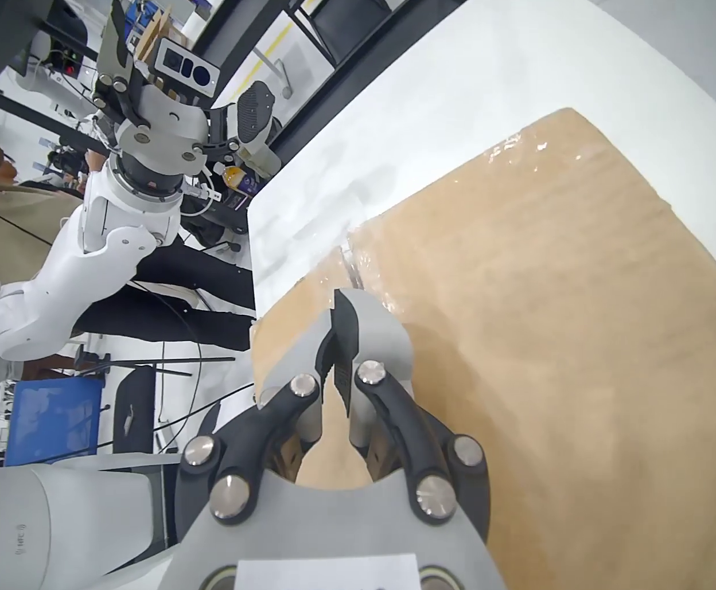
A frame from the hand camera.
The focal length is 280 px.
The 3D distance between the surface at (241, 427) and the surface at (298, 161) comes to 54.1 centimetres.
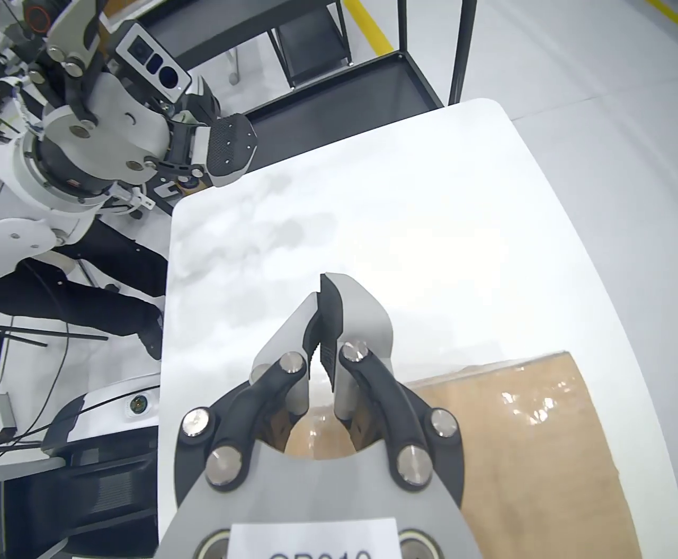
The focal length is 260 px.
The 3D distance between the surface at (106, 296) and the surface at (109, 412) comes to 41.2 centimetres.
